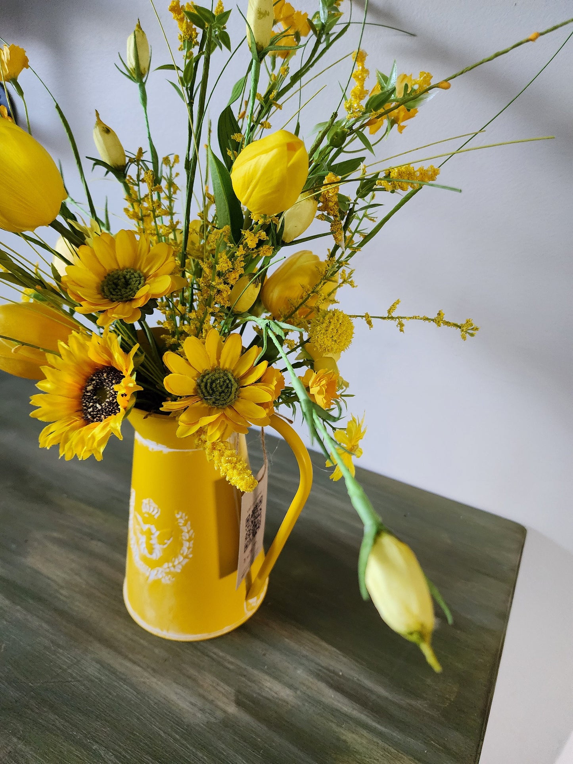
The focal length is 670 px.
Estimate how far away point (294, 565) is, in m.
0.74
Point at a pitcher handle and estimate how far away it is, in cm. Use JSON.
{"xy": [292, 507], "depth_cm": 56.9}
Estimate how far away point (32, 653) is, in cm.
61.5
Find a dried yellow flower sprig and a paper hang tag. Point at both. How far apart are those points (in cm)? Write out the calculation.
Dried yellow flower sprig: at (437, 319), depth ~ 53.7 cm
Paper hang tag: at (251, 524), depth ~ 61.1 cm
Gap across the image ~ 23.5 cm
Depth gap = 61.1 - 53.7 = 7.4 cm
Straight-line distance = sqrt(gap across the image**2 + depth gap**2) = sqrt(23.5**2 + 7.4**2) = 24.6 cm
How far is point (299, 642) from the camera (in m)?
0.65
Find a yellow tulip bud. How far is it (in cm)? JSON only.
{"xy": [401, 592], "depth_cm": 34.0}
